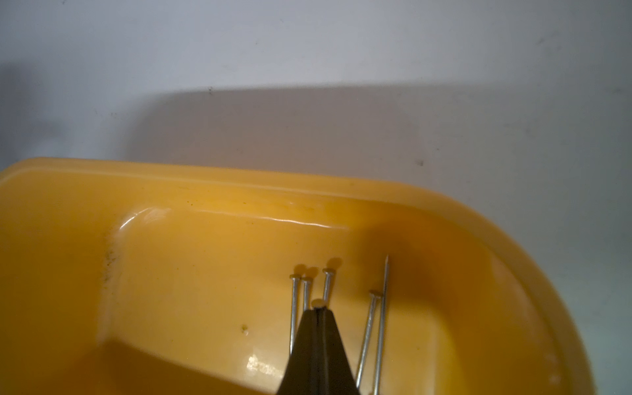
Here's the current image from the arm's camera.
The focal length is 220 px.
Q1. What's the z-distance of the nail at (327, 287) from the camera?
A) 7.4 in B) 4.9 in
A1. B

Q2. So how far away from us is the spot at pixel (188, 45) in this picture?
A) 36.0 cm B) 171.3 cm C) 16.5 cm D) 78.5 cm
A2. C

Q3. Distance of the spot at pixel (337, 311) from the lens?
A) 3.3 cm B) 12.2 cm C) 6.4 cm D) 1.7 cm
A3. B

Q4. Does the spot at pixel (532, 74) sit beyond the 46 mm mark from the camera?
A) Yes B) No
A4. A

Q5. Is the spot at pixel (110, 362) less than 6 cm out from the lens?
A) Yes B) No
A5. B

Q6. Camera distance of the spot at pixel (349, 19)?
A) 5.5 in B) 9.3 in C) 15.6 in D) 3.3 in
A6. A

